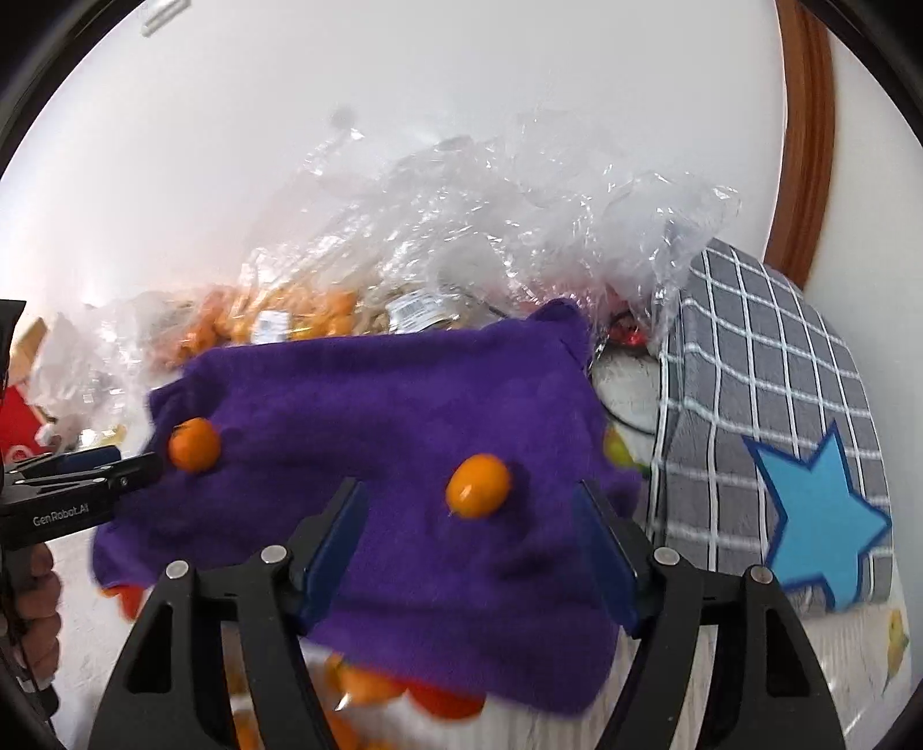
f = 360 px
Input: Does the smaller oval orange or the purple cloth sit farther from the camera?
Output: The purple cloth
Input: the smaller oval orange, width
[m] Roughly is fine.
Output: Approx. 0.03 m
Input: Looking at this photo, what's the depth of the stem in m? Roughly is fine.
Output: Approx. 0.22 m
